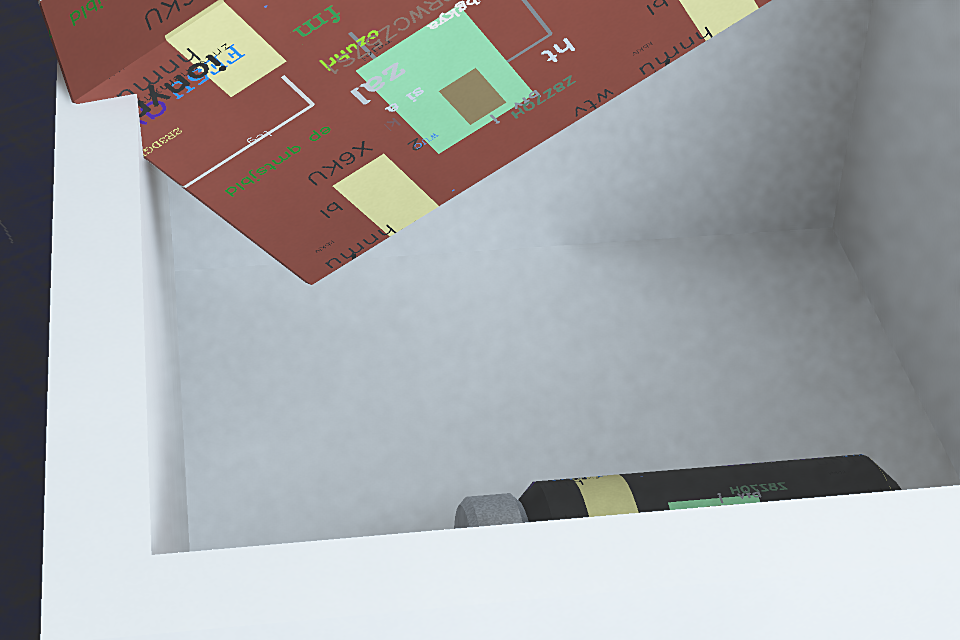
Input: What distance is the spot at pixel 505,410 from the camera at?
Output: The spot at pixel 505,410 has a depth from the camera of 60.8cm.
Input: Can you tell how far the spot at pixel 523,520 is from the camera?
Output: In camera coordinates, the spot at pixel 523,520 has a depth of 48.6cm.
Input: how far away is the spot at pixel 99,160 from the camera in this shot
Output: The distance between the lens and the spot at pixel 99,160 is 32.4cm.
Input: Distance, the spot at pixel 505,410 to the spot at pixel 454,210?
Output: The spot at pixel 505,410 and the spot at pixel 454,210 sit about 8.6cm from each other.
